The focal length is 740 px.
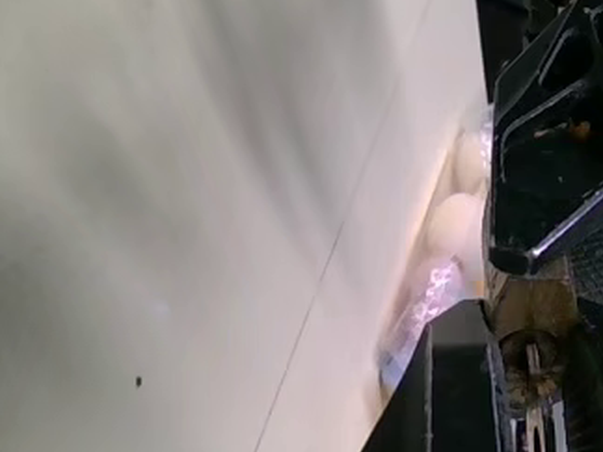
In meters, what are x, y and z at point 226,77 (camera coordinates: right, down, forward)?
(-0.026, -0.052, 0.268)

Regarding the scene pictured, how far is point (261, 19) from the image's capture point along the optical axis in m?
0.293

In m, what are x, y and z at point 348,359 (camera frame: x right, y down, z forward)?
(0.026, 0.071, 0.387)

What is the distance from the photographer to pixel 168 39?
0.234 meters

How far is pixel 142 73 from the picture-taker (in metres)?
0.222

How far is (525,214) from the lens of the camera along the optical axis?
0.084m

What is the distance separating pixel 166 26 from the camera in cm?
23.3

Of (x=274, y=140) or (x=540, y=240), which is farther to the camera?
(x=274, y=140)

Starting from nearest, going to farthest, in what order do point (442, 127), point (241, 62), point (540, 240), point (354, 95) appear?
point (540, 240) < point (241, 62) < point (354, 95) < point (442, 127)

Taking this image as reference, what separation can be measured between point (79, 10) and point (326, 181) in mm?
177

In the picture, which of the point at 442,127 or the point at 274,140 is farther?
the point at 442,127

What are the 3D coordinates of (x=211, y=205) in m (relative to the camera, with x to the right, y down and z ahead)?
(-0.031, -0.007, 0.263)

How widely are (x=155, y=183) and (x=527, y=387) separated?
0.166 metres

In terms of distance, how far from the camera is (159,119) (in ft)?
0.759

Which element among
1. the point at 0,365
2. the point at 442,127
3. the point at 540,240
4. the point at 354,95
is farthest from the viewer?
the point at 442,127

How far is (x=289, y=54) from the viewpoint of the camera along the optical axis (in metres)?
0.318

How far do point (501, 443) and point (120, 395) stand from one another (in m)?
0.172

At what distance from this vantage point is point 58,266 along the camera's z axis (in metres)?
0.192

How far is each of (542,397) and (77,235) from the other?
0.145 m

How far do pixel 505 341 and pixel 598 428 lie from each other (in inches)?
0.77

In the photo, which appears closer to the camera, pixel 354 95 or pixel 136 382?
pixel 136 382

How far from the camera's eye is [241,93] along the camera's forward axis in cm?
27.7

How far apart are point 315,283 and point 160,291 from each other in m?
0.124
